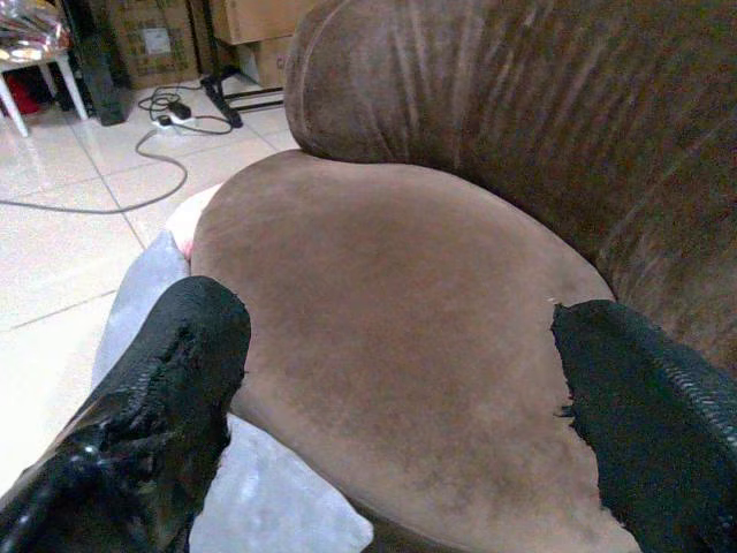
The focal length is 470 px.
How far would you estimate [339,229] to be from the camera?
2.069ft

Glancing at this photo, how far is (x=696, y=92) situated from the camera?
0.54m

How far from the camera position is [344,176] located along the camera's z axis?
2.543 ft

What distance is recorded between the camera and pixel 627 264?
58.7cm

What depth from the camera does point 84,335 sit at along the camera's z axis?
1015 mm

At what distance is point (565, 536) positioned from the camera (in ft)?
1.31

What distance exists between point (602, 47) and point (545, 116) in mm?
110

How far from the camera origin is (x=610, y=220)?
2.072 ft

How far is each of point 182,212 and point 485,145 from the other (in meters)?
0.54

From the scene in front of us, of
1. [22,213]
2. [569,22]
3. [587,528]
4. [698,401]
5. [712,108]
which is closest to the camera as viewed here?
[698,401]

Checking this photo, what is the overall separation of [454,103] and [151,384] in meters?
0.79

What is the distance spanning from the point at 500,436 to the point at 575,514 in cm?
8.7

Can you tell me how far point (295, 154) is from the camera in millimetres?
860

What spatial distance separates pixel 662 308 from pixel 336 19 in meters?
0.63

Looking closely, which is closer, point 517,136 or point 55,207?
point 517,136

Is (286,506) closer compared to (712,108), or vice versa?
(286,506)

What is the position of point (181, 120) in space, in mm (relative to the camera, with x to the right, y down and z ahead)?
(-692, -562, 1744)

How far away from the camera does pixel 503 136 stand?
74.5 cm

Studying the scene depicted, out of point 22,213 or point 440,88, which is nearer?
point 440,88

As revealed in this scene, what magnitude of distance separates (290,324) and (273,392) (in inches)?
3.04

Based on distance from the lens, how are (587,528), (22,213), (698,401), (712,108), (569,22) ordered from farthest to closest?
1. (22,213)
2. (569,22)
3. (712,108)
4. (587,528)
5. (698,401)

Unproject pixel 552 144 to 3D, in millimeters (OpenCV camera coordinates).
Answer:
(271, -186, 686)

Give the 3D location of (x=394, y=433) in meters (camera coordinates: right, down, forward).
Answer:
(0.025, 0.149, 0.431)
